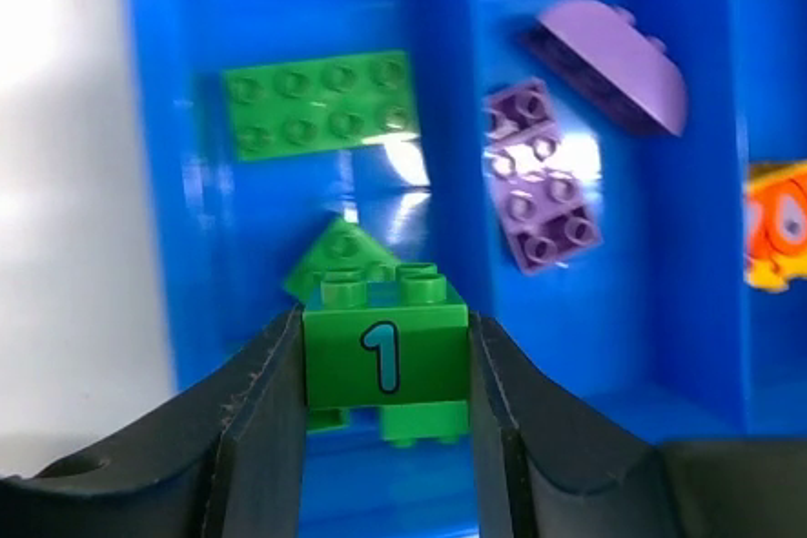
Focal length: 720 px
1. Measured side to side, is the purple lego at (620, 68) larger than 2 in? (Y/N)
N
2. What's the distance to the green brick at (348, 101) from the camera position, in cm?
about 24.4 cm
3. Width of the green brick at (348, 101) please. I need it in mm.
about 31 mm
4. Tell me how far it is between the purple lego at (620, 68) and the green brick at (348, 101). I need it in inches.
about 3.7 in
